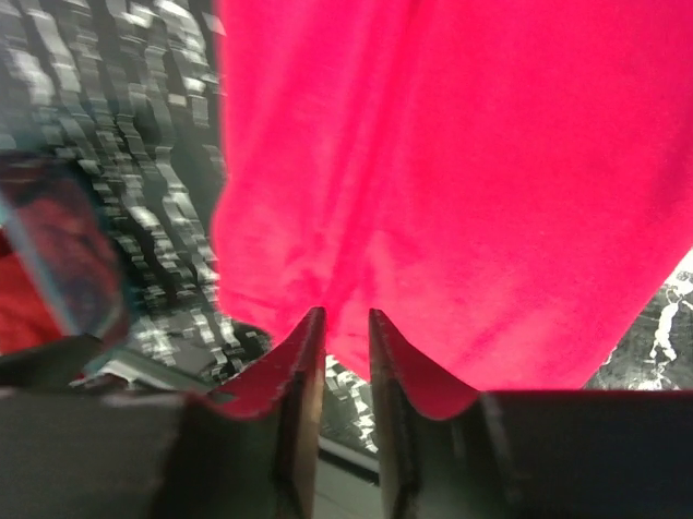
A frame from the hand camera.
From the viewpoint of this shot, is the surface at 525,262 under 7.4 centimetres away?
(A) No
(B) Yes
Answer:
A
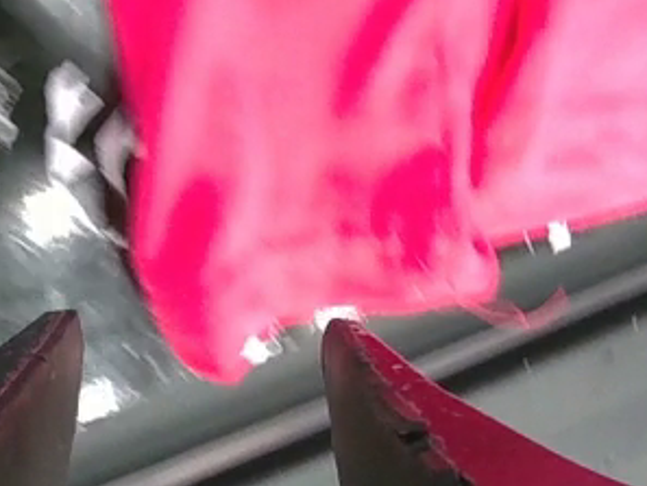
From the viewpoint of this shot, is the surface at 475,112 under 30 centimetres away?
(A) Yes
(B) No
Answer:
A
